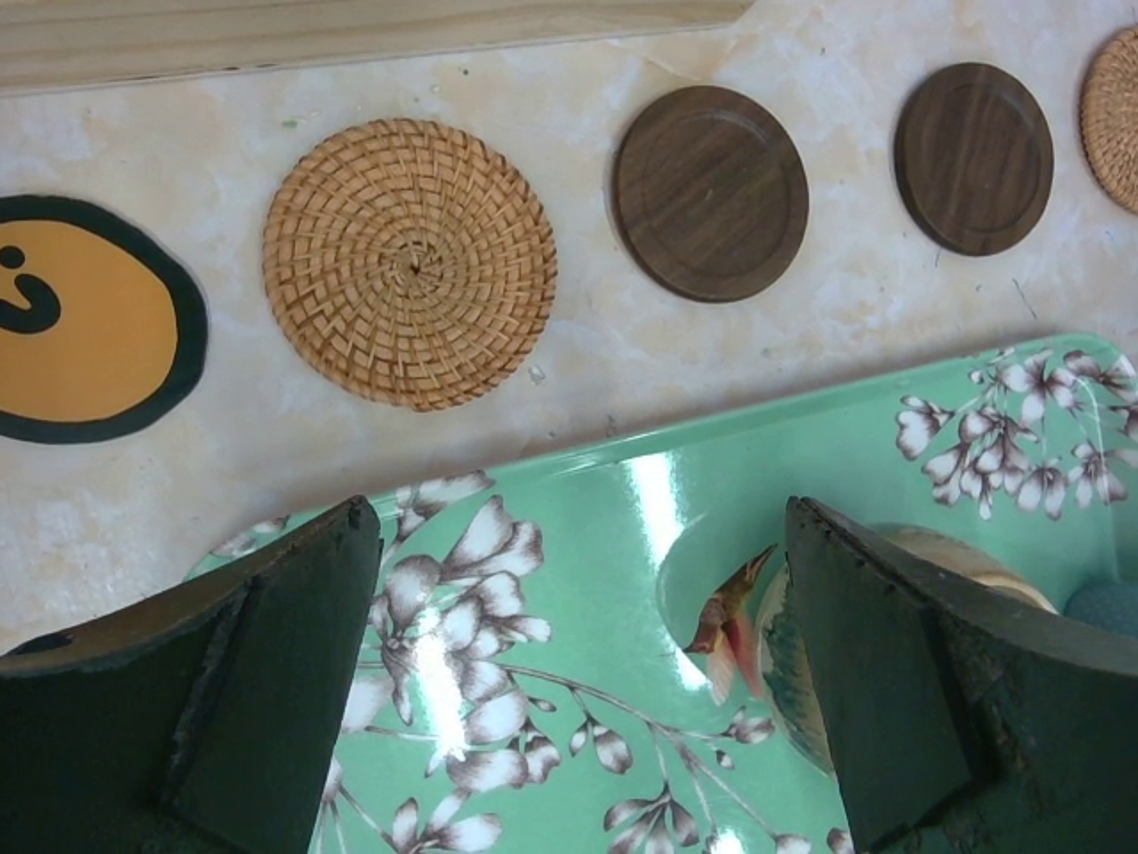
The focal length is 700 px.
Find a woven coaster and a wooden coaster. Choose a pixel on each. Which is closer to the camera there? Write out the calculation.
Woven coaster: pixel (413, 253), depth ≈ 25.8 cm
Wooden coaster: pixel (708, 178), depth ≈ 28.9 cm
Compare the depths: 25.8 < 28.9
Closer: woven coaster
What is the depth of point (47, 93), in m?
0.228
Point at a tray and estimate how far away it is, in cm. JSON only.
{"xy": [546, 721], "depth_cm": 27.8}
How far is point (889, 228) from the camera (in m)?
0.320
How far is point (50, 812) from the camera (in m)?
0.063
